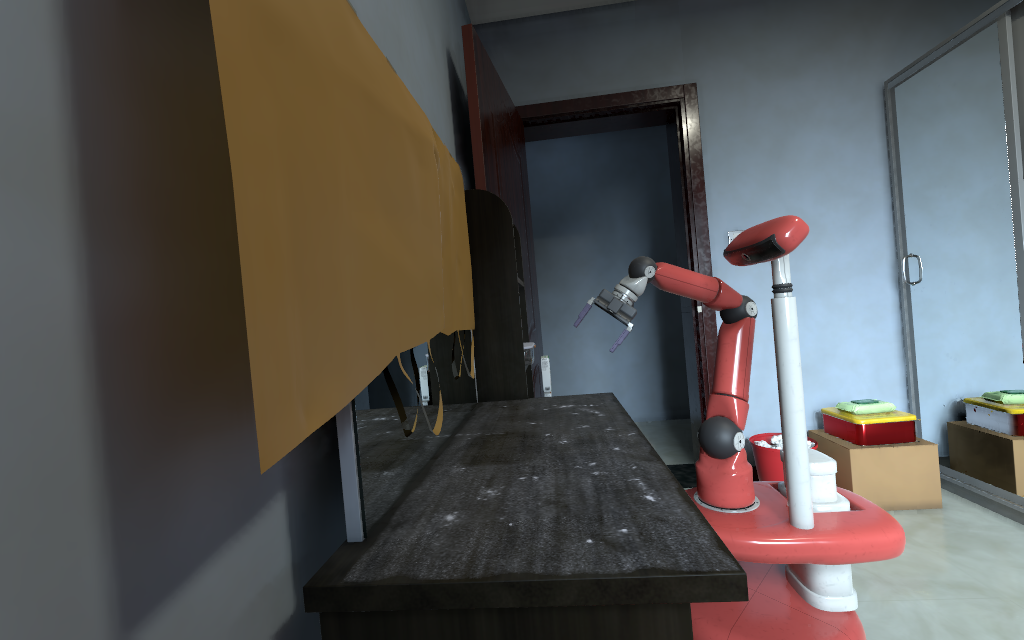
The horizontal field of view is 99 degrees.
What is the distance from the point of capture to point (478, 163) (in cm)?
157.9

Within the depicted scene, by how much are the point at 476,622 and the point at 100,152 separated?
486 millimetres

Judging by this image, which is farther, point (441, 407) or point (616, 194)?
point (616, 194)

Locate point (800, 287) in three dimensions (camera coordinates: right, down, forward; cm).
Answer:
(149.2, -16.8, 229.5)

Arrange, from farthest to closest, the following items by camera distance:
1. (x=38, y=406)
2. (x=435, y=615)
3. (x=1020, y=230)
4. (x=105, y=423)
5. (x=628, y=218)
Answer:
(x=628, y=218)
(x=1020, y=230)
(x=435, y=615)
(x=105, y=423)
(x=38, y=406)

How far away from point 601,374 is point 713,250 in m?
1.721

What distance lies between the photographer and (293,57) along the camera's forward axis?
41.7 cm

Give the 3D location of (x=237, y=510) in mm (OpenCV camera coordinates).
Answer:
(-254, 176, 410)

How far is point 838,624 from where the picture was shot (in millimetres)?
1092

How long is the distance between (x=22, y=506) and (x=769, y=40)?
9.904 feet

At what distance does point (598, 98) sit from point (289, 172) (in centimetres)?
231.8

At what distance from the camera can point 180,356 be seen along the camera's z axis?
363 millimetres

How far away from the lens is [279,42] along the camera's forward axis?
0.398 meters

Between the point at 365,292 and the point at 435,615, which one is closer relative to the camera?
the point at 435,615

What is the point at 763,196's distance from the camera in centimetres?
230.4

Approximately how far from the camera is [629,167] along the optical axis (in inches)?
147.94

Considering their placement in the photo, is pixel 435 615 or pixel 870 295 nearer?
pixel 435 615

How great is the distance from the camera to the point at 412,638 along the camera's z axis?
421mm

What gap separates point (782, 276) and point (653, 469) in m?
0.691

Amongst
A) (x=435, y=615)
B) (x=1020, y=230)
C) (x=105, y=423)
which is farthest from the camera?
(x=1020, y=230)

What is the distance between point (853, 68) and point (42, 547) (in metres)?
3.161

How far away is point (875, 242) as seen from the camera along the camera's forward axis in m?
2.258

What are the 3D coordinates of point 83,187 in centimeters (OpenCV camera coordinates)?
(-28.7, -8.9, 29.8)
